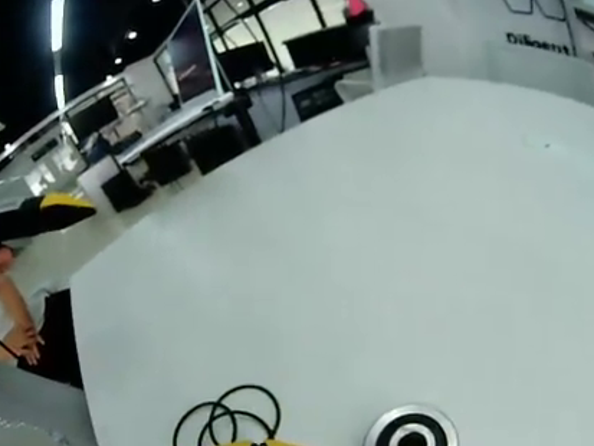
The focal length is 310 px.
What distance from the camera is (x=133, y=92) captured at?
4135 millimetres

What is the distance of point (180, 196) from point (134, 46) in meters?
4.790

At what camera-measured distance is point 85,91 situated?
3.720m

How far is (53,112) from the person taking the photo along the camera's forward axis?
345.9 cm

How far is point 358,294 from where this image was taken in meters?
0.198

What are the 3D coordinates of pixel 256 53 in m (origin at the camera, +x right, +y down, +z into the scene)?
(-0.298, -1.537, 2.411)

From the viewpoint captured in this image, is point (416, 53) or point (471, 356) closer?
point (471, 356)

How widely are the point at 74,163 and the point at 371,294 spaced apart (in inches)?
199.29

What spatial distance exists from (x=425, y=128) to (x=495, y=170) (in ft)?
0.587

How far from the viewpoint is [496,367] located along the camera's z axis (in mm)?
124

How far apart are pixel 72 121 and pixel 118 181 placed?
95.0 centimetres

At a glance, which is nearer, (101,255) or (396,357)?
(396,357)

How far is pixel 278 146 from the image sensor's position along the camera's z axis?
0.554m

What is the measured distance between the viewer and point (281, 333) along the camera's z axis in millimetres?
186

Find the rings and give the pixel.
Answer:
[222,422]

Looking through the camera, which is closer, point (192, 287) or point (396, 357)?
point (396, 357)

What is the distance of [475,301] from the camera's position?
0.539 feet

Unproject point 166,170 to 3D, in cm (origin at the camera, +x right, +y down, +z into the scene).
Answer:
(-143.4, -64.4, 317.7)
